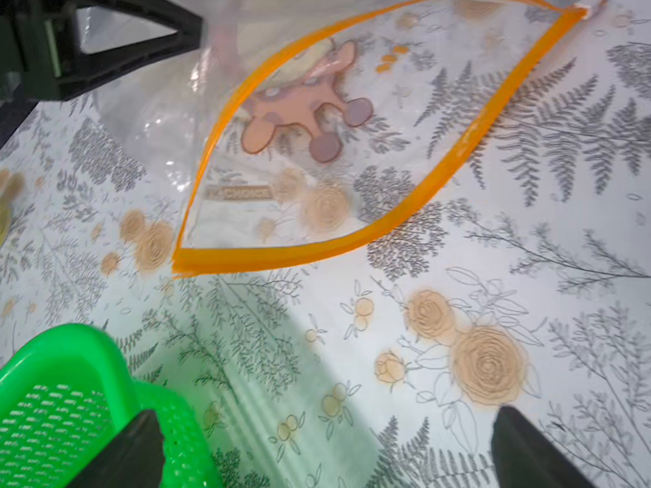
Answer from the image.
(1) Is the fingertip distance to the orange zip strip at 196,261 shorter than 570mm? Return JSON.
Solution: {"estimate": true}
